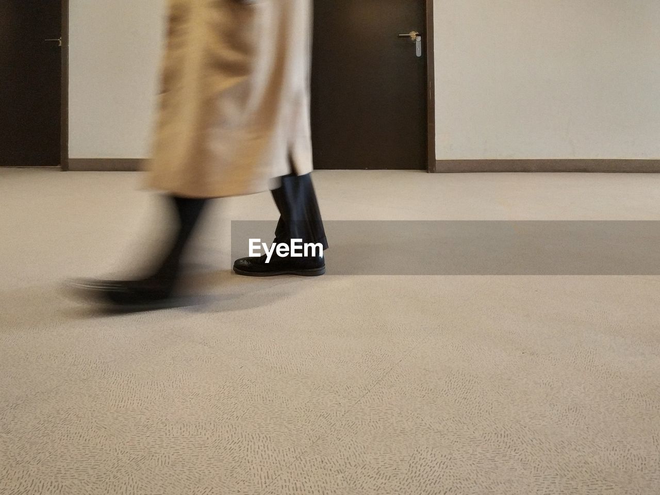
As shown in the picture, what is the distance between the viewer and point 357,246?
1569 millimetres

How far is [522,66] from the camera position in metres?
4.02

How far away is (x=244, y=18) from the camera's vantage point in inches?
34.8

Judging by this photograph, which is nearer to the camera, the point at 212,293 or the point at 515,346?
the point at 515,346

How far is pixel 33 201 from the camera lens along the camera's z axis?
247 cm

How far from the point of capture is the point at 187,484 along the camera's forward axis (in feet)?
1.55

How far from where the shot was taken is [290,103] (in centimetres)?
99

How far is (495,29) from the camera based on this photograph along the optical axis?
4.00 metres

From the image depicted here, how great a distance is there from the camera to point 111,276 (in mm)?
1190

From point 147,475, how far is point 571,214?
6.62 ft

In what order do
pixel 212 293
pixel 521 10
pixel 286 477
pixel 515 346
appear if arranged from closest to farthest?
pixel 286 477 < pixel 515 346 < pixel 212 293 < pixel 521 10

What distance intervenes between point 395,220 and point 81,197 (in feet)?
5.12

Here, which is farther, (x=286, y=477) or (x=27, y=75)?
(x=27, y=75)

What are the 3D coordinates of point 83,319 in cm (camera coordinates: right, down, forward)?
(-41, 12, 92)

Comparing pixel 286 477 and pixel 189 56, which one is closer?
pixel 286 477

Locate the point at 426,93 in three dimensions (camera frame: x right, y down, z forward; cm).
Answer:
(73, -116, 417)

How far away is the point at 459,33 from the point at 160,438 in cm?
404

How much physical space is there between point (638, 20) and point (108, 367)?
4452 mm

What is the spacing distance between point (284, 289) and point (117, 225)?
3.32ft

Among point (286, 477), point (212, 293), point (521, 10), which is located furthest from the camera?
point (521, 10)

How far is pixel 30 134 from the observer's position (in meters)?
4.52

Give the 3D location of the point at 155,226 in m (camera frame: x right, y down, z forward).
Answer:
(-0.41, -0.05, 1.30)

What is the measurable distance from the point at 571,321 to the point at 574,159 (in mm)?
3533
